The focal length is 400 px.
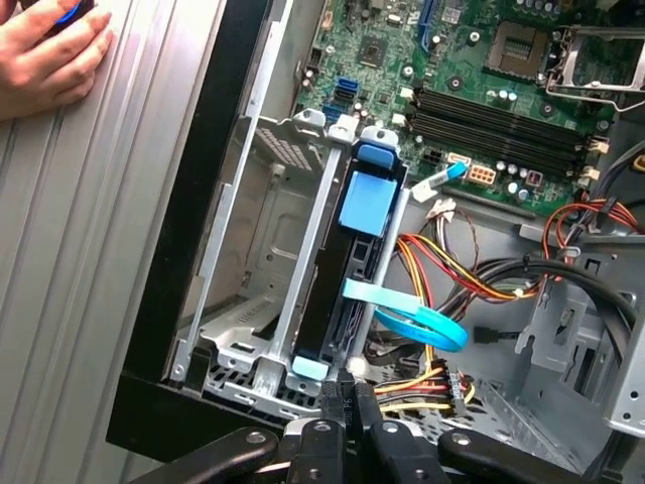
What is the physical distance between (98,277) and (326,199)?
0.28 metres

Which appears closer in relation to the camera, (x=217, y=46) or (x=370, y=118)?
(x=217, y=46)

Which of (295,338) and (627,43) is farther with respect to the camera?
(627,43)

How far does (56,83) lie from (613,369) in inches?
17.97

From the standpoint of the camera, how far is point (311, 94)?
0.33 m

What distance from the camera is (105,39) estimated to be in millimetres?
348

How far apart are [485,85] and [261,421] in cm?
29.5

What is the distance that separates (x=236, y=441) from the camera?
9.9 centimetres

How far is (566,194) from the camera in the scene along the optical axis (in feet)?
1.03

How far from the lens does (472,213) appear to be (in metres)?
0.33

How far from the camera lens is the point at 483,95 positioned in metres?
0.32

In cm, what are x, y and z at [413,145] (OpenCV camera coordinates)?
(7.3, -8.2, 31.9)

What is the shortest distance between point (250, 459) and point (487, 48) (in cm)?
33.8

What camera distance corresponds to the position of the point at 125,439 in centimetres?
18.2

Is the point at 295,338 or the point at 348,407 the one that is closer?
the point at 348,407

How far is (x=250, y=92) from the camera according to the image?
17.9 cm

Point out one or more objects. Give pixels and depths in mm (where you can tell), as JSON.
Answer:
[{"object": "disk", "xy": [348, 262], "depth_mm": 193}, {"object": "loose blue cable", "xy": [413, 321]}]

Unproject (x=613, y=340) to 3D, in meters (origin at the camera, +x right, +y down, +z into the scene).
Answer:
(0.159, 0.051, 0.215)
